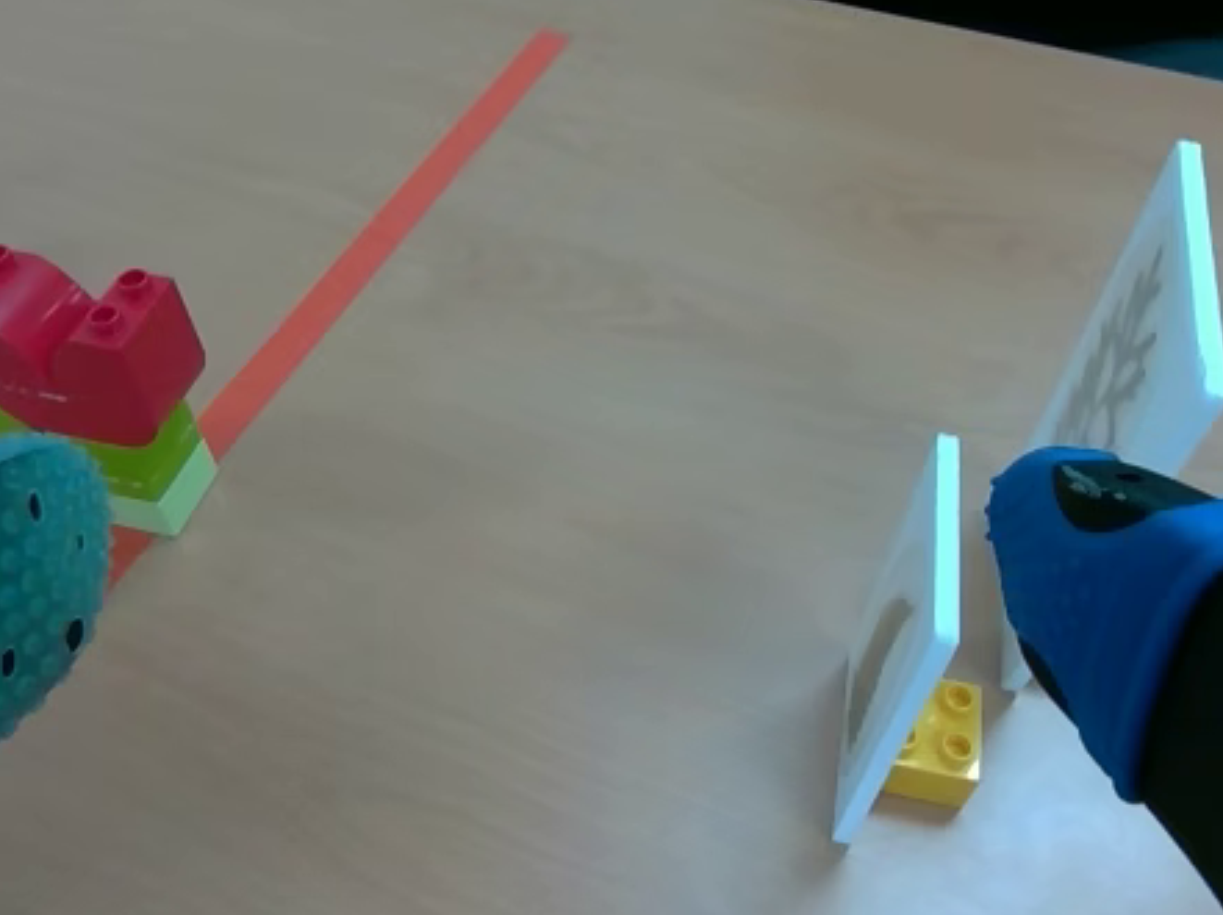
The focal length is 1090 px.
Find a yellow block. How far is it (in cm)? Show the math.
Position in the image: (941, 758)
Opposite edges: (922, 800), (978, 688)
Apparent span = sqrt((978 - 922)^2 + (800 - 688)^2) = 125 px
True span ≈ 3.7 cm
Depth = focal length * true span / apparent span = 1090 * 3.7 / 125 = 32.3 cm
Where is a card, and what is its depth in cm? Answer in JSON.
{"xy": [902, 652], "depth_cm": 26.8}
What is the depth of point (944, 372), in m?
0.446
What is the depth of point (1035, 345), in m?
0.458
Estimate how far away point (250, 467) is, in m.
0.406
